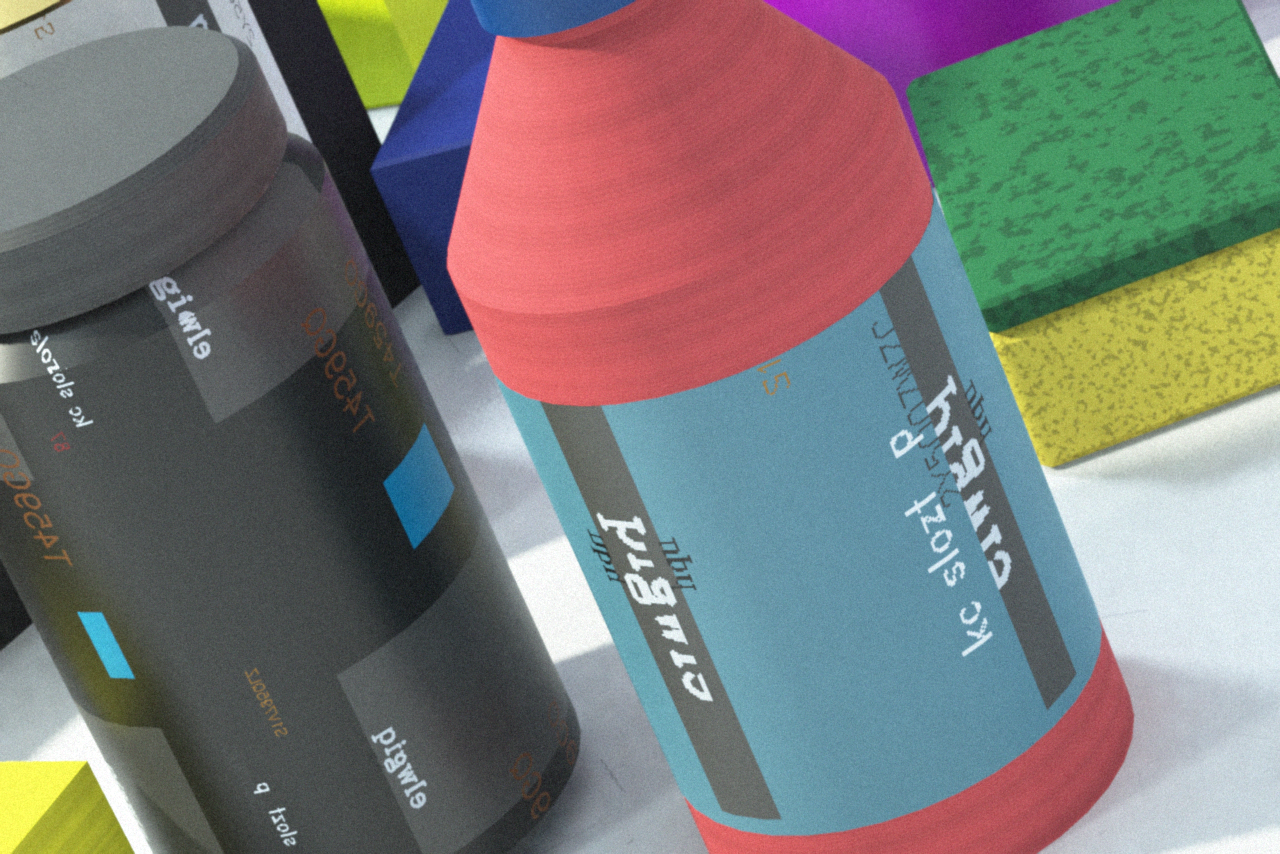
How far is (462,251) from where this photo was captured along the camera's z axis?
63.7cm

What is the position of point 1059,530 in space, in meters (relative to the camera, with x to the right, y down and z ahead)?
(0.058, 0.014, 0.664)

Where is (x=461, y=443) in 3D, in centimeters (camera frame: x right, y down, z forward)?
(-3.1, 0.3, 82.8)

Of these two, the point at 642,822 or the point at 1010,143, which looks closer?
the point at 642,822

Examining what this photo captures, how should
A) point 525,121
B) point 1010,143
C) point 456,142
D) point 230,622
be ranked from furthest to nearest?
point 456,142
point 1010,143
point 230,622
point 525,121

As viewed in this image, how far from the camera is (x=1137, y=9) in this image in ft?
2.621

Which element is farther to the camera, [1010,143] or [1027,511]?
[1010,143]

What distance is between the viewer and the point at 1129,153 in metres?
0.756

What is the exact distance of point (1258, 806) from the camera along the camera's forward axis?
0.651 m

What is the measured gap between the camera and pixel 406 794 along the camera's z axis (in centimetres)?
68.8

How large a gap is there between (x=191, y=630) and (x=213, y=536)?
0.051 feet

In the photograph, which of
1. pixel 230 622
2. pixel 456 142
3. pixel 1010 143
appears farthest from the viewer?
pixel 456 142

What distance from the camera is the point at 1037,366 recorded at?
737mm

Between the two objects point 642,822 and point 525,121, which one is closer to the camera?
point 525,121

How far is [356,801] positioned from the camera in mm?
686

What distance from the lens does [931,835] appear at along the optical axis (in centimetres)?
65.4

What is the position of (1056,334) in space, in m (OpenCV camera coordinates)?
(0.064, -0.014, 0.734)

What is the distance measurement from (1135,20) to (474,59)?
5.33 inches

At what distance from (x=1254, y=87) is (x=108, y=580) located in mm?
207

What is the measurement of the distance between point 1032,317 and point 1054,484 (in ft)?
0.091

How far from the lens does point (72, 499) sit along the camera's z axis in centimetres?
66.3

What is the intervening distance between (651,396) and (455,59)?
10.35 inches

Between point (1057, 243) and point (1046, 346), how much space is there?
0.016 meters
